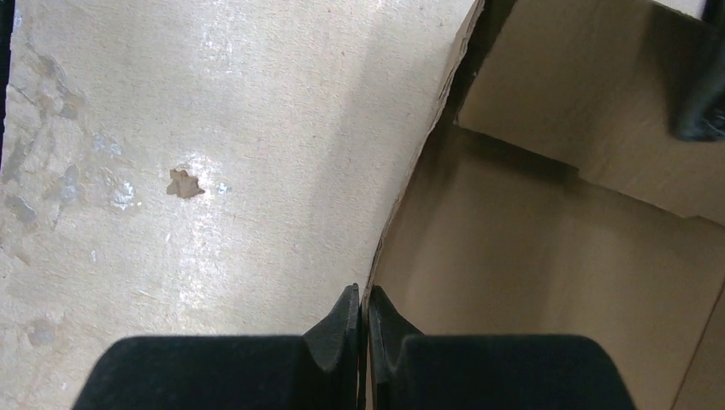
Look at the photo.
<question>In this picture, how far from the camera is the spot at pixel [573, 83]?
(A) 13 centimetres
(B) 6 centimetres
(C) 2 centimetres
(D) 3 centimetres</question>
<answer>A</answer>
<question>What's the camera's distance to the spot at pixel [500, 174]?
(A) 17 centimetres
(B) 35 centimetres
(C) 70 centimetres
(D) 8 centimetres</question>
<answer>A</answer>
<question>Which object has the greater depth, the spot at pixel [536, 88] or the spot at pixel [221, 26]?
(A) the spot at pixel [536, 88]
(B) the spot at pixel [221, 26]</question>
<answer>B</answer>
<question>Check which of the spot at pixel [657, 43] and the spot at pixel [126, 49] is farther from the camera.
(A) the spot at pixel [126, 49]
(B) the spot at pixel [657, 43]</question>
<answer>A</answer>
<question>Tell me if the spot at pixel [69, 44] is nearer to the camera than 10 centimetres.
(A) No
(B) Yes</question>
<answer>A</answer>
